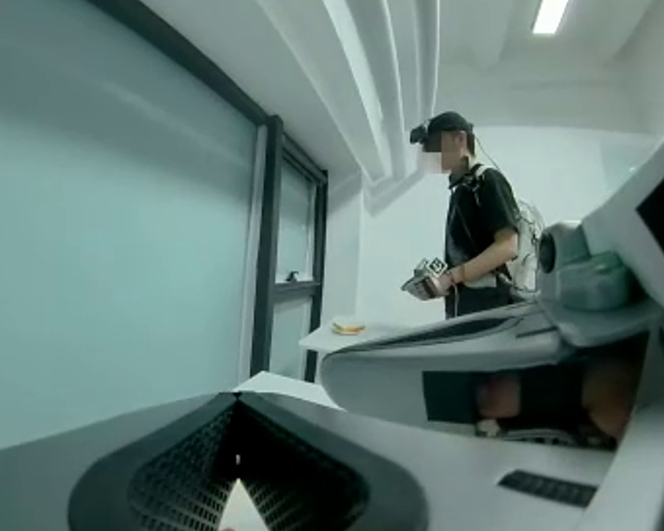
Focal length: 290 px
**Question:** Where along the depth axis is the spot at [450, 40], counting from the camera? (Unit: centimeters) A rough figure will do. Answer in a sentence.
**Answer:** From where the picture was taken, the spot at [450, 40] is about 265 centimeters away.

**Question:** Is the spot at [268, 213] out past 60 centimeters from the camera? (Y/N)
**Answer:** Y

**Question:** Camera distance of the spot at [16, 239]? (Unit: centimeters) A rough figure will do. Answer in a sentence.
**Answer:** The camera is separated from the spot at [16, 239] by 37 centimeters.

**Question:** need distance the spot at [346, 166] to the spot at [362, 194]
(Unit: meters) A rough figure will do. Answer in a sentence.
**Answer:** In the real scene, the spot at [346, 166] and the spot at [362, 194] are separated by 0.23 meters, point to point.

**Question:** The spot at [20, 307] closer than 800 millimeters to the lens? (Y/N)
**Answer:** Y

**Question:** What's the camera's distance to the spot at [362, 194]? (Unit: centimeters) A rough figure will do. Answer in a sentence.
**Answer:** In camera coordinates, the spot at [362, 194] has a depth of 220 centimeters.

